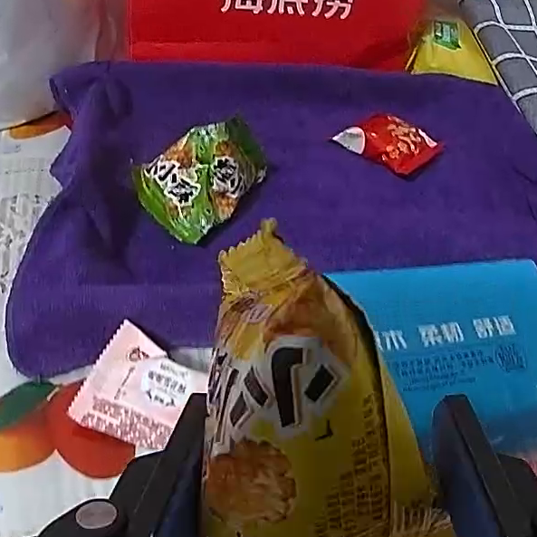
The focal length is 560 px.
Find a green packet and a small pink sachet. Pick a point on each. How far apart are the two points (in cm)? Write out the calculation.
Green packet: pixel (202, 177), depth ≈ 30.8 cm
Small pink sachet: pixel (134, 390), depth ≈ 24.1 cm
Difference in the image plane ≈ 10.9 cm
Depth difference = 30.8 - 24.1 = 6.7 cm
Distance = sqrt(difference in the image plane^2 + depth difference^2) = sqrt(10.9^2 + 6.7^2) = 12.8 cm
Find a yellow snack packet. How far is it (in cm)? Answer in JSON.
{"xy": [302, 454], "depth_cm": 8.5}
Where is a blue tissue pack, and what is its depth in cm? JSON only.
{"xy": [474, 354], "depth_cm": 24.0}
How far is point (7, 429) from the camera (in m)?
0.227
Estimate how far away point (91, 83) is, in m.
0.346
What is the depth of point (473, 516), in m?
0.082
